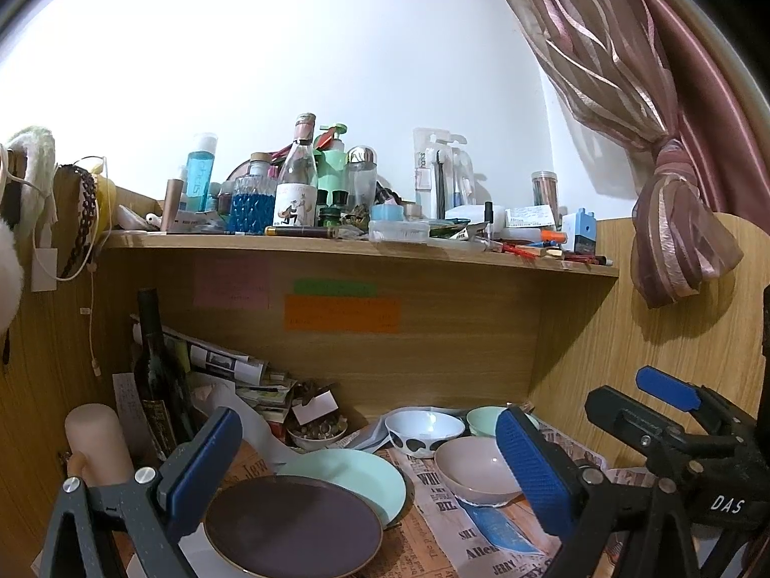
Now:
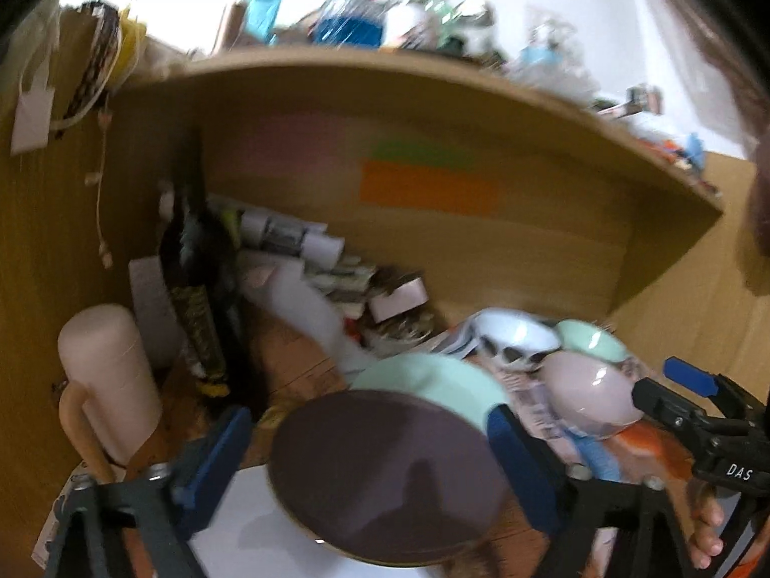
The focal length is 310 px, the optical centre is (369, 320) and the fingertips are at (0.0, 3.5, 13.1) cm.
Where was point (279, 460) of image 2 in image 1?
[214, 518]
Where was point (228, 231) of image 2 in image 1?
[179, 360]
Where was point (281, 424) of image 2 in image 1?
[217, 494]
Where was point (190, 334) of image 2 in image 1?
[156, 432]
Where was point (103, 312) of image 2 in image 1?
[96, 409]
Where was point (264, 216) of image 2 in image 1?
[206, 348]
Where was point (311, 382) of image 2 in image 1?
[245, 470]
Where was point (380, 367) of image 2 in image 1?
[302, 459]
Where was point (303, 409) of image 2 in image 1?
[236, 486]
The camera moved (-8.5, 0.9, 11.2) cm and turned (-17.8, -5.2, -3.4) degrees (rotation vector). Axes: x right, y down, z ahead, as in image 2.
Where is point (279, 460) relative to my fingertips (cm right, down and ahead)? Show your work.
In image 1: (214, 518)
Lens distortion: too large to triangulate
Estimated depth ≈ 21.2 cm
Right of the camera ≈ -6.9 cm
Down from the camera ≈ 10.7 cm
From the fingertips = (right, down, depth) − fingertips = (-6.9, 10.7, 21.2) − (0.0, 3.5, 13.1) = (-6.9, 7.2, 8.1) cm
Between the fingers? no
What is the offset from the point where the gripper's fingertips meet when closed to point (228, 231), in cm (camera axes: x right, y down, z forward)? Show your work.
In image 1: (179, 360)
Lens distortion: too large to triangulate
Estimated depth ≈ 23.6 cm
Right of the camera ≈ -12.0 cm
Down from the camera ≈ -7.5 cm
From the fingertips = (right, down, depth) − fingertips = (-12.0, -7.5, 23.6) − (0.0, 3.5, 13.1) = (-12.0, -11.0, 10.5) cm
Between the fingers? no
